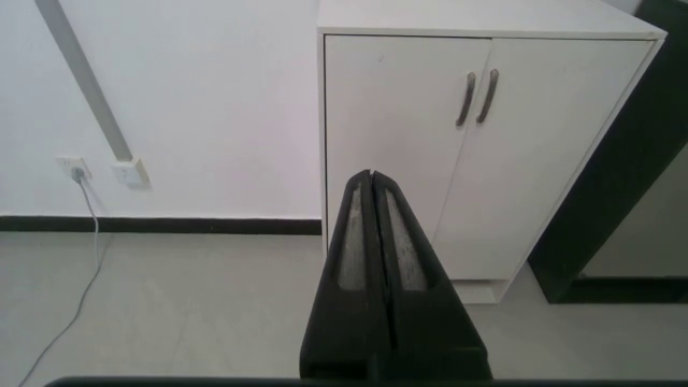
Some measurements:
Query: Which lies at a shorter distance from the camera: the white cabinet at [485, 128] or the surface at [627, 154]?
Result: The white cabinet at [485, 128].
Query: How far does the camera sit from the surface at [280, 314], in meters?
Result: 1.074 meters.
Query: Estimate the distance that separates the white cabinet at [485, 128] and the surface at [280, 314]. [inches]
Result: 30.9 inches.
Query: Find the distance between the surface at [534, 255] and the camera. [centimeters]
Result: 117.5 centimeters.
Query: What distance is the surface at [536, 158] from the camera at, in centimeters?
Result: 71.1 centimeters.
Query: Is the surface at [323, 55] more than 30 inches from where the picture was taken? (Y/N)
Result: N.
